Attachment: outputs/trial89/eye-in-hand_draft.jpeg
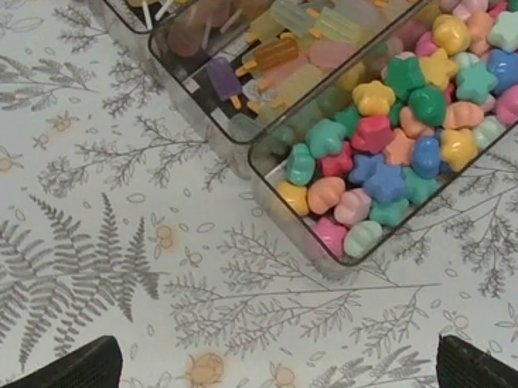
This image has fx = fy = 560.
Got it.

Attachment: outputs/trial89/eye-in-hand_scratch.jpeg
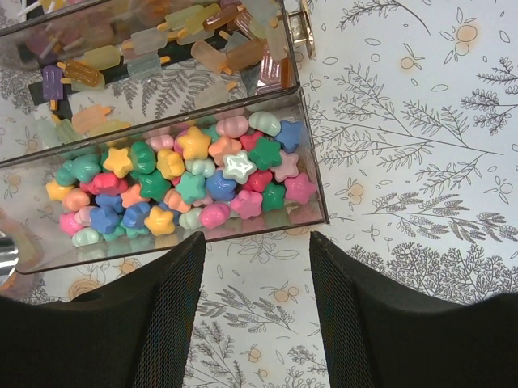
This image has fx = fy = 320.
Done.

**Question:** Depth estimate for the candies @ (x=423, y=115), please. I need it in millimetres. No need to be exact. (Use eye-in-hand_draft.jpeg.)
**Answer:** Approximately 304 millimetres

